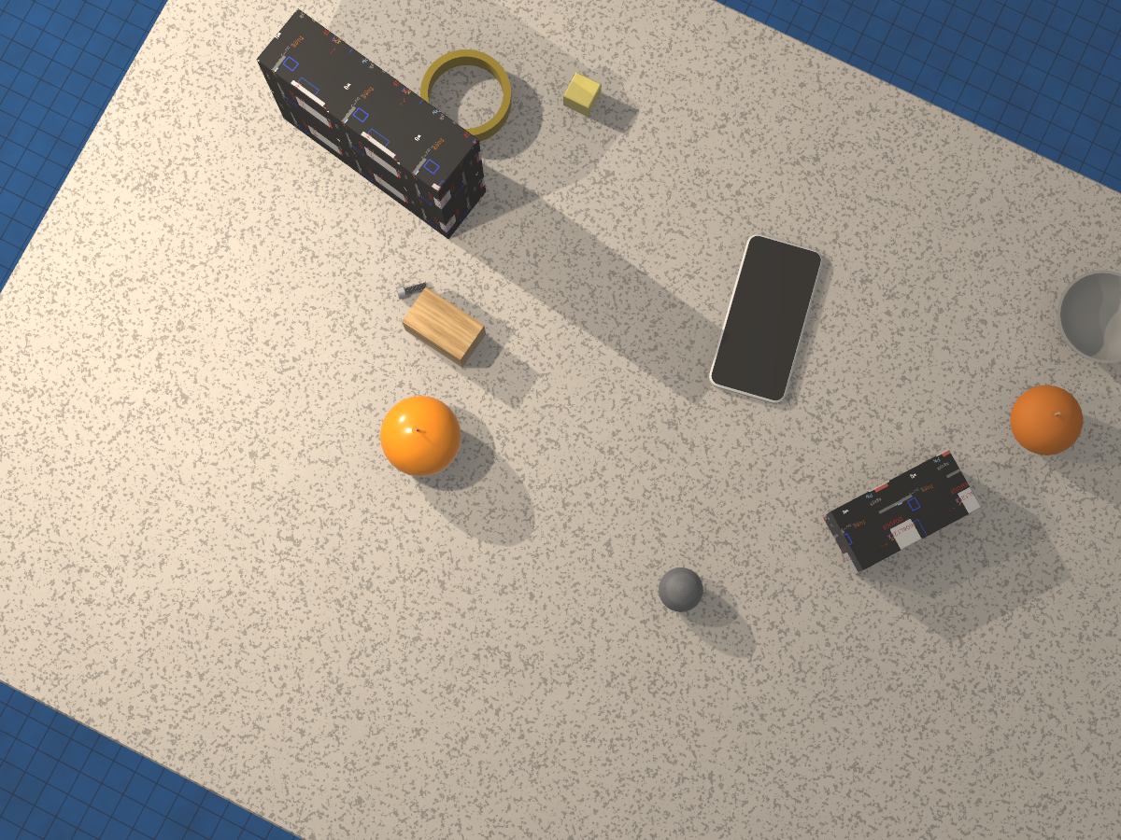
From the lens, the bowl located at (1093, 315) is about 5.6 feet away.
The phone located at (765, 318) lies at roughly 5.6 feet from the camera.
In this image, the depth of point (850, 368) is roughly 5.6 feet.
From where the picture was taken, the ball located at (680, 589) is about 5.3 feet away.
The image puts the block located at (444, 327) at a depth of 5.5 feet.
Measured in 3D, the distance from the phone located at (765, 318) to the block located at (444, 327) is 1.0 feet.
